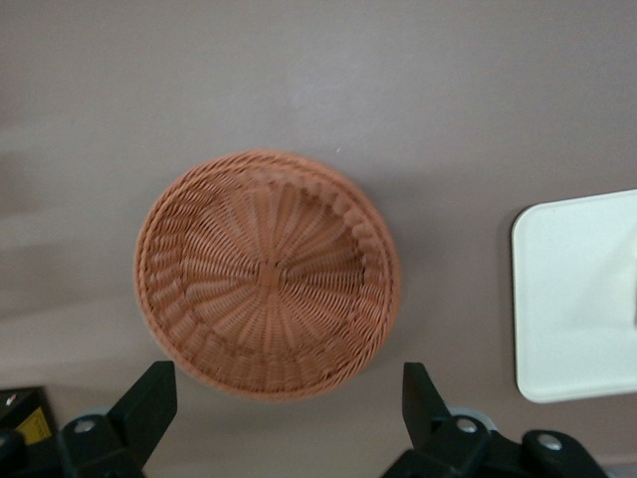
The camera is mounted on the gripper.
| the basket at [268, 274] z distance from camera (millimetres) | 464 |
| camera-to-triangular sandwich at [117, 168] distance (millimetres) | Not found. |
